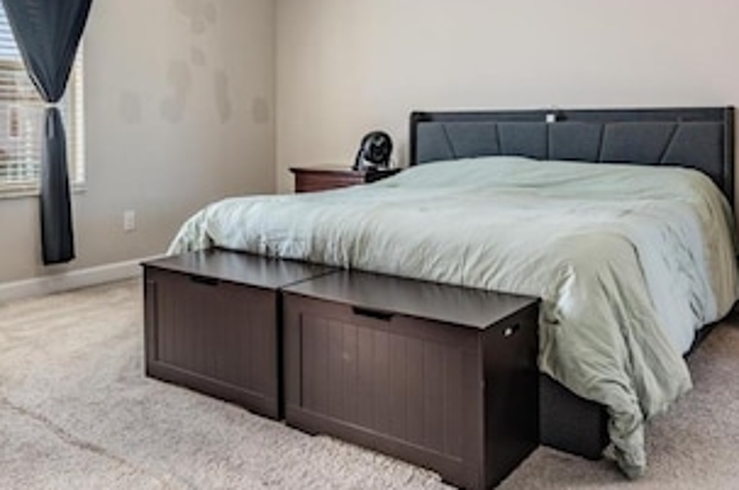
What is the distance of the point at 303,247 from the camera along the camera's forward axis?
302cm

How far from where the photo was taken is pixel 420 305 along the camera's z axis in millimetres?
2372

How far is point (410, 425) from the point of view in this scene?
2.36 meters

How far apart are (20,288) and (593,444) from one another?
11.6 ft

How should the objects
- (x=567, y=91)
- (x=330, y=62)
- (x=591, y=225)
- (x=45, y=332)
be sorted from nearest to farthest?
(x=591, y=225) → (x=45, y=332) → (x=567, y=91) → (x=330, y=62)

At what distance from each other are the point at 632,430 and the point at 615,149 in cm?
243

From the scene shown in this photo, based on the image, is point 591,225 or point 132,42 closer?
point 591,225

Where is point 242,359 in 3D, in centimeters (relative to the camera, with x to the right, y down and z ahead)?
(-48, 41, 279)

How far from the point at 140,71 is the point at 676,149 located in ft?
11.6

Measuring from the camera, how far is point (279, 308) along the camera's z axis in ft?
8.69

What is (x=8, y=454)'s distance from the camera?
244 centimetres

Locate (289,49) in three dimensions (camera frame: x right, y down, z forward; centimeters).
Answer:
(-69, -167, 594)

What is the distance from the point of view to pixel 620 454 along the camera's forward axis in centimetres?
230

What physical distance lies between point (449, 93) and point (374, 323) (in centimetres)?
307

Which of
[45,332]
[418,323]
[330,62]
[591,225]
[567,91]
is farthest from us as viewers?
[330,62]

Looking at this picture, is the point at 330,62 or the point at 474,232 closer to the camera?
the point at 474,232

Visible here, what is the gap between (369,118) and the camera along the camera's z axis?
18.2 feet

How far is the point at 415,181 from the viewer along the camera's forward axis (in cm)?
443

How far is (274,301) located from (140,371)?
91 cm

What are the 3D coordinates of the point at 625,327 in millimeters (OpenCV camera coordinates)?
(800, 244, 2368)

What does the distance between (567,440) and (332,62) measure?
3973 mm

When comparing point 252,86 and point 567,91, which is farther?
point 252,86

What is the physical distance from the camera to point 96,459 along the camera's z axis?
94.9 inches
